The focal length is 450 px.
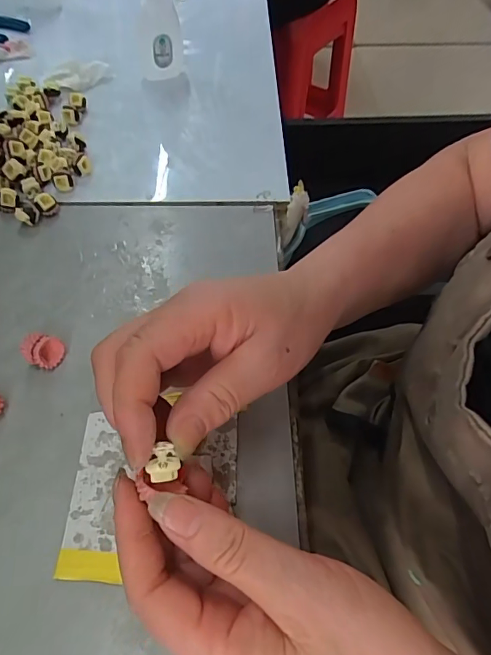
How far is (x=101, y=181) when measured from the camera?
1.265ft

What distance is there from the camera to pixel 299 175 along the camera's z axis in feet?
2.784

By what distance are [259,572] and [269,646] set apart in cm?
2.5

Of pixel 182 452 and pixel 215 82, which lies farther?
pixel 215 82

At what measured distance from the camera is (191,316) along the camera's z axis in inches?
7.43

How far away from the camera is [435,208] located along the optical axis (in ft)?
1.025

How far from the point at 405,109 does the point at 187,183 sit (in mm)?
2166

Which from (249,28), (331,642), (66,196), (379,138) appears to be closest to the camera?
(331,642)

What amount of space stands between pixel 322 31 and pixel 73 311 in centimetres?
127.9

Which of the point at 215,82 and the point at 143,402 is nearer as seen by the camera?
the point at 143,402

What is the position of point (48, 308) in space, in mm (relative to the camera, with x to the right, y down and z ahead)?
(-140, -12, 307)

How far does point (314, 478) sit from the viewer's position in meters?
0.324

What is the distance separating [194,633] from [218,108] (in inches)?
17.75

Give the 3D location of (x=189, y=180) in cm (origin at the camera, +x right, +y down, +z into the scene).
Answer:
(-5.0, -12.1, 39.4)

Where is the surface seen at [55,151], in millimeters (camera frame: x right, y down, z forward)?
(-162, -144, 384)

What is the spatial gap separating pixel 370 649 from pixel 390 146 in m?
0.858

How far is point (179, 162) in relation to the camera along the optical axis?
1.331 ft

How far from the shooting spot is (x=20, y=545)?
0.211 metres

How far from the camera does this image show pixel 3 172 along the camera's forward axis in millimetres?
357

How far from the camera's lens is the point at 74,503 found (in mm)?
226

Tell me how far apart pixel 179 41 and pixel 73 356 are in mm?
364

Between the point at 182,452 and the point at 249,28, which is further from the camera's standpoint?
the point at 249,28

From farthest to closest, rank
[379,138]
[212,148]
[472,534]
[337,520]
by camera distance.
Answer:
1. [379,138]
2. [212,148]
3. [337,520]
4. [472,534]
